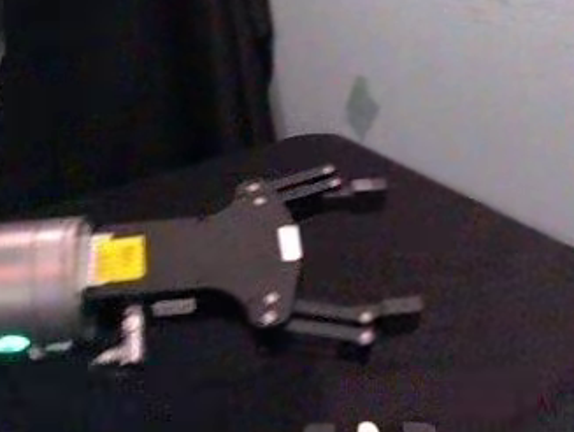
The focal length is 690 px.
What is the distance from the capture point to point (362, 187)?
351 millimetres

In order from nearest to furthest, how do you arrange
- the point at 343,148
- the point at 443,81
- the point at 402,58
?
the point at 443,81
the point at 402,58
the point at 343,148

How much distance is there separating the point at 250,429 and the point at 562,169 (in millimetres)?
316

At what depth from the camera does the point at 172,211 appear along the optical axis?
70.8 cm

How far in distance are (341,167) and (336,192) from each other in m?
0.396

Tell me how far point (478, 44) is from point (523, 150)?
97mm

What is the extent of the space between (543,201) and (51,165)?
60.6 cm

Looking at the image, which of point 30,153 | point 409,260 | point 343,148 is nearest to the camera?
point 409,260

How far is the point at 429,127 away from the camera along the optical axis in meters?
0.675

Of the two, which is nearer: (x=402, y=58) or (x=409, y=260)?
(x=409, y=260)

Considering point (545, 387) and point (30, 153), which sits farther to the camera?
point (30, 153)

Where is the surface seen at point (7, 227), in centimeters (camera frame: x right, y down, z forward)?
(-12.3, 0.5, 31.4)

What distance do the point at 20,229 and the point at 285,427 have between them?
188 millimetres

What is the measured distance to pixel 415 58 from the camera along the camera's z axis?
66.0 centimetres

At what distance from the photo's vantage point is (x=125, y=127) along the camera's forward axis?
3.013 feet

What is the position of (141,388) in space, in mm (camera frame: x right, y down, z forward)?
(-94, 112, 453)

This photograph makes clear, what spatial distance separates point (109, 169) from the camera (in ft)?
3.036

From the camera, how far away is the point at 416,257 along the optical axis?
0.556m

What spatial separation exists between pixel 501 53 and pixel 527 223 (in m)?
0.147

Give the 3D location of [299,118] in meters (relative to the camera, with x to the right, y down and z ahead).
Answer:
(0.018, -0.130, 0.926)

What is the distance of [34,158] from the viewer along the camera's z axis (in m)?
0.877

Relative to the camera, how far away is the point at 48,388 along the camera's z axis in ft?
1.534

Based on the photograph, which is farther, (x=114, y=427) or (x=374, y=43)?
(x=374, y=43)
